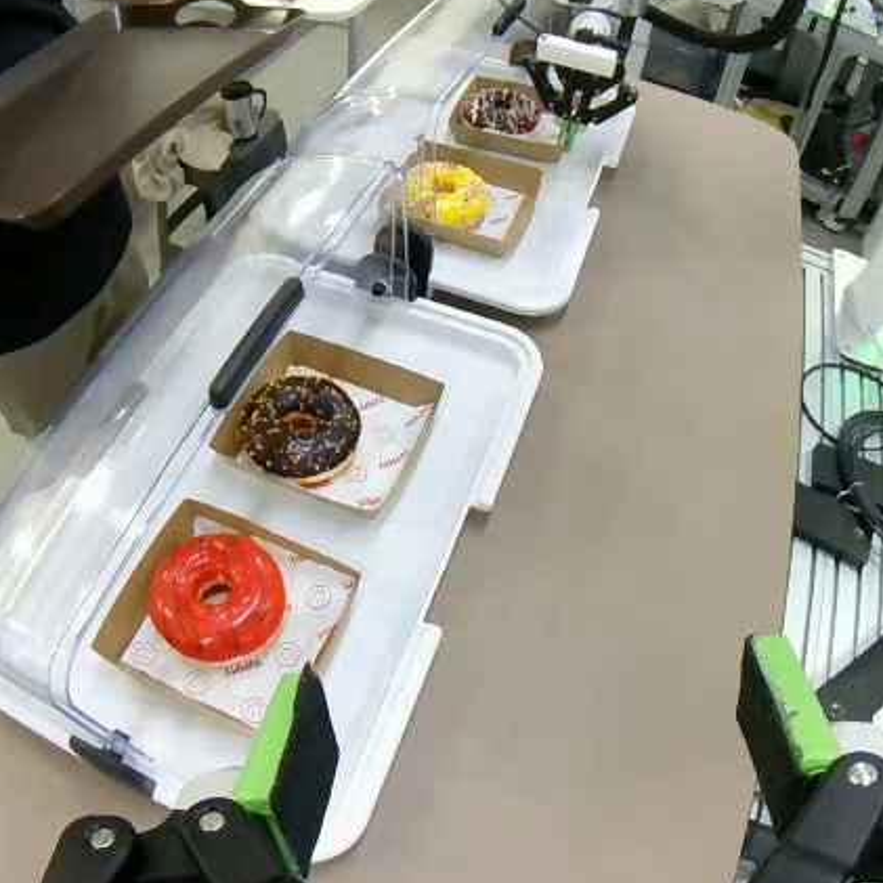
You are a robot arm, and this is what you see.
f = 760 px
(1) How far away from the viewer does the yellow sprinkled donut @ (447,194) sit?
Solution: The yellow sprinkled donut @ (447,194) lies at roughly 0.749 m from the camera.
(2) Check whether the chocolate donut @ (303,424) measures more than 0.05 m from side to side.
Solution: Yes.
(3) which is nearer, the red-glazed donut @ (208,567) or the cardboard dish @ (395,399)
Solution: Between the red-glazed donut @ (208,567) and the cardboard dish @ (395,399), the lens is nearest to the red-glazed donut.
